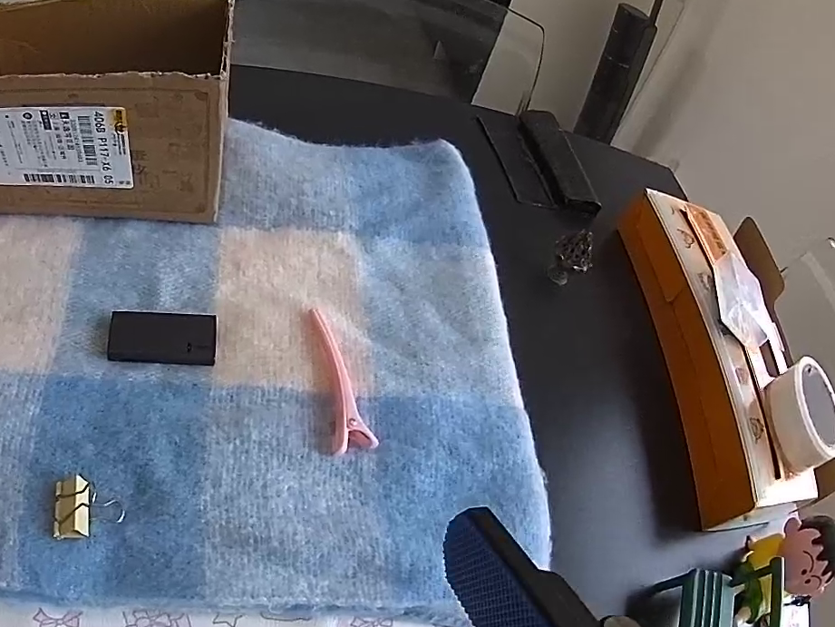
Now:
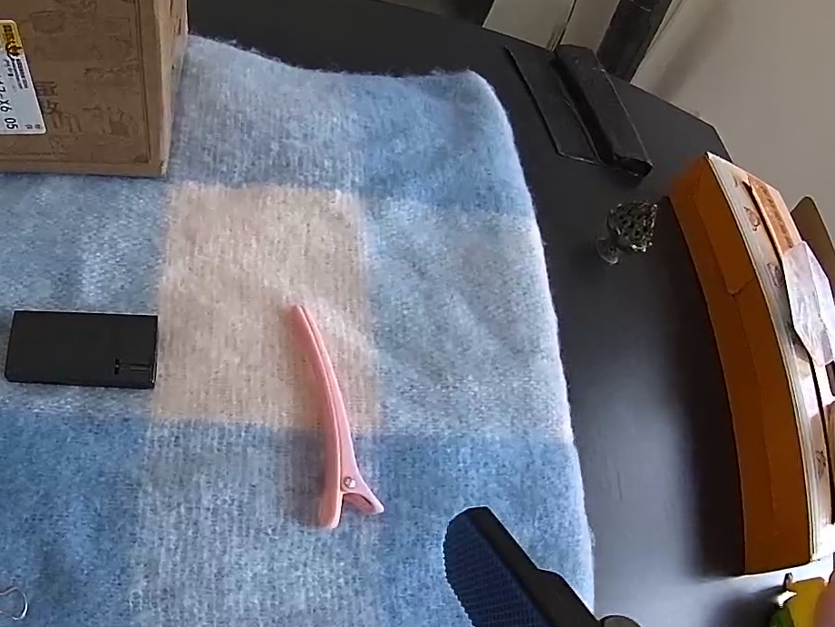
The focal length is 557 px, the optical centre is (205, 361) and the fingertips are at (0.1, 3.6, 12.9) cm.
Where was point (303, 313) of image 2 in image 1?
[317, 315]
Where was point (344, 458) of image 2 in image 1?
[348, 410]
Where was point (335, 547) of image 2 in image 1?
[345, 471]
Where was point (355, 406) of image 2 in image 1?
[356, 376]
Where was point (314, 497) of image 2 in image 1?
[328, 436]
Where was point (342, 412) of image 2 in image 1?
[346, 380]
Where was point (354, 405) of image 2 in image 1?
[354, 375]
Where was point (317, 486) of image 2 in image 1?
[331, 429]
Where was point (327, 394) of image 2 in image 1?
[336, 368]
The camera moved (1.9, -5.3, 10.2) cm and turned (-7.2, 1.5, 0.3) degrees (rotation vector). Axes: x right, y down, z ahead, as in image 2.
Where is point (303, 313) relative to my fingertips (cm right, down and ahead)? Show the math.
In image 1: (317, 315)
Lens distortion: small
Corrected for the turn = (317, 315) rotated by (7.2, -1.5, -0.3) degrees = (303, 243)
Disparity in y = 243 - 313 = -70 px
Pixels from centre = 243 - 361 = -118 px
Depth = (focal length * move down - pixels from centre * move ahead) / disparity = (557 * (-5.3) - (-118) * 10.2) / (-70) = (-2952.1 - (-1203.6)) / (-70) = -1748.5 / (-70) = 25.0 cm
Right of the camera = (x - centre x) * depth / focal length = (303 - 205) * 25.0 / 557 = 4.4 cm
Down from the camera = (y - centre y) * depth / focal length = (313 - 361) * 25.0 / 557 = -2.2 cm
Offset = (right, down, depth) - fingertips = (4.4, -2.2, 25.0) - (0.1, 3.6, 12.9) = (4.3, -5.8, 12.1) cm
Is that point where the fingertips would close? no
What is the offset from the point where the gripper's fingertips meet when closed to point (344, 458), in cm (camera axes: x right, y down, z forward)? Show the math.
In image 1: (348, 410)
Lens distortion: small
Corrected for the turn = (348, 410) rotated by (7.2, -1.5, -0.3) degrees = (332, 339)
Disparity in y = 339 - 458 = -119 px
Pixels from centre = 339 - 361 = -22 px
Depth = (focal length * move down - pixels from centre * move ahead) / disparity = (557 * (-5.3) - (-22) * 10.2) / (-119) = (-2952.1 - (-224.4)) / (-119) = -2727.7 / (-119) = 22.9 cm
Right of the camera ~ 5.9 cm
Down from the camera ~ 4.1 cm
Offset = (right, down, depth) - fingertips = (5.9, 4.1, 22.9) - (0.1, 3.6, 12.9) = (5.8, 0.5, 10.0) cm
Is that point where the fingertips would close? no
